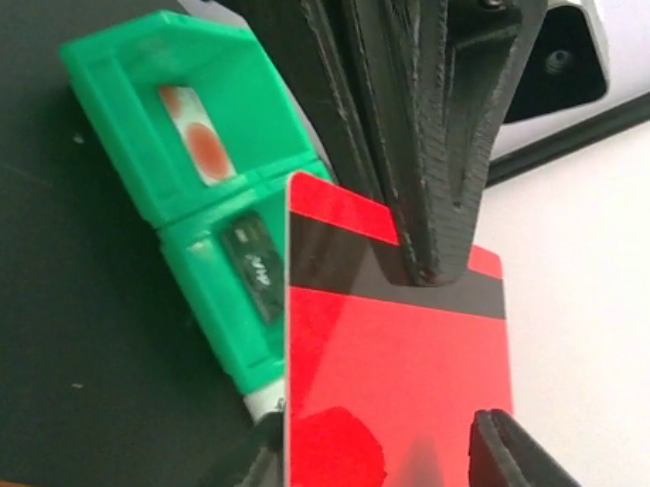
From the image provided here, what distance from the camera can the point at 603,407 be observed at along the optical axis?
0.656 metres

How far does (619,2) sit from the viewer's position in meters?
0.659

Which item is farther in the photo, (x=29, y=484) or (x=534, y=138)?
(x=534, y=138)

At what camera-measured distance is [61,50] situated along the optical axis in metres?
0.337

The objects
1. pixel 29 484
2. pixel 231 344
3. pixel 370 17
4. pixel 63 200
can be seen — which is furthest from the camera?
pixel 231 344

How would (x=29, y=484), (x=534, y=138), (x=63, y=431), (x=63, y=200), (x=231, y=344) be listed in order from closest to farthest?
(x=29, y=484), (x=63, y=431), (x=63, y=200), (x=231, y=344), (x=534, y=138)

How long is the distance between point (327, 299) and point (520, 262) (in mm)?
778

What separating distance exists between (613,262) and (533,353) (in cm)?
16.7

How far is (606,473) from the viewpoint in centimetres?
62.2

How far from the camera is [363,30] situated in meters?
0.098

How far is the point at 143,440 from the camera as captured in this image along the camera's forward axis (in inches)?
12.37

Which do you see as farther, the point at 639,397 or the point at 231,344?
the point at 639,397

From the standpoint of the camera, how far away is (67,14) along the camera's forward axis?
40.0 centimetres

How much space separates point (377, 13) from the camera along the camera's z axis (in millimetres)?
96

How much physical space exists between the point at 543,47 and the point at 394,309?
0.109m

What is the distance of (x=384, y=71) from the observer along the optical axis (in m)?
0.098

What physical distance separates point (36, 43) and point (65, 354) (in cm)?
20.2

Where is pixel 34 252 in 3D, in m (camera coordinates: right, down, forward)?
(-0.152, 0.005, 0.302)

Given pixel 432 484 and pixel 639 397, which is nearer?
pixel 432 484

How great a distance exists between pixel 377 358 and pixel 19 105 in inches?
12.51

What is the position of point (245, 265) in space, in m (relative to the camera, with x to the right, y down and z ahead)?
(-0.064, 0.018, 0.463)

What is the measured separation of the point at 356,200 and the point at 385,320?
0.021 metres

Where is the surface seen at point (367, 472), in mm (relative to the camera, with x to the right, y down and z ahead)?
(7, 36, 86)
